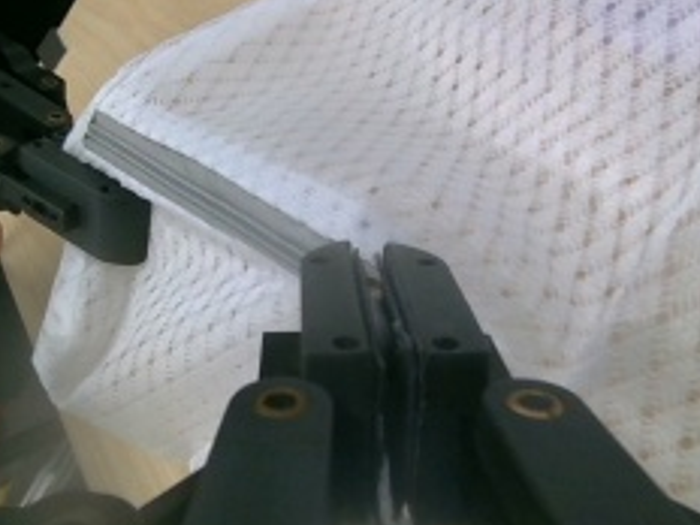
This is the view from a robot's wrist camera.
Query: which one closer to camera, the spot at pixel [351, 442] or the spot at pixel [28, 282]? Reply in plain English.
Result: Of the spot at pixel [351, 442] and the spot at pixel [28, 282], the camera is closer to the spot at pixel [351, 442].
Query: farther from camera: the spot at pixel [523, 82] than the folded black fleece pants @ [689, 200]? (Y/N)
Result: I can't tell, because I don't see any folded black fleece pants.
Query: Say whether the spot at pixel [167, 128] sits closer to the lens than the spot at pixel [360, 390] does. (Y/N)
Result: N
